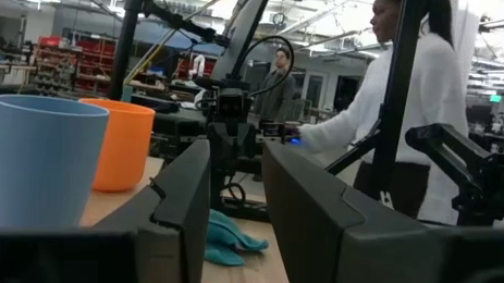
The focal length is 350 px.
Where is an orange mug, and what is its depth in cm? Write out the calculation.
Location: (131, 119)
Endpoints: (117, 101), (117, 191)
Size in pixels = 191 - 101 = 90 px
Actual size ~ 10.6 cm
Depth = focal length * actual size / size in pixels = 350 * 10.6 / 90 = 41.2 cm
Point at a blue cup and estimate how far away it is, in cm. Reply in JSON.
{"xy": [48, 130], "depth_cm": 21.9}
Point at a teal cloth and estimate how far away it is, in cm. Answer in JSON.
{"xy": [228, 241], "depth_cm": 58.4}
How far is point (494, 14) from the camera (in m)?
4.342
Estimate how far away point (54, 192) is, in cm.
22.9
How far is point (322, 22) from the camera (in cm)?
512.1
